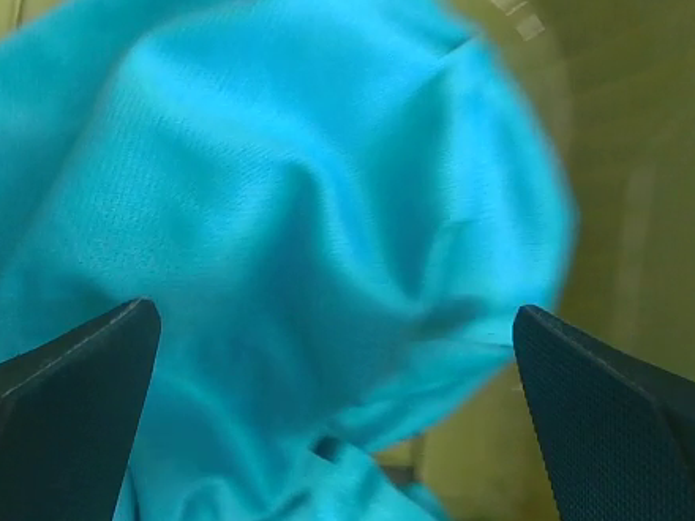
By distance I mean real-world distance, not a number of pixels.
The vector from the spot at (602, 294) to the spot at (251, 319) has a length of 12.3 centimeters.
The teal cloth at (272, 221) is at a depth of 14.5 centimeters.
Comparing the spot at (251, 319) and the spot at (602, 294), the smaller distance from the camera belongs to the spot at (251, 319).
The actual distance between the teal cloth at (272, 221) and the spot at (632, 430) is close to 8.7 centimeters.
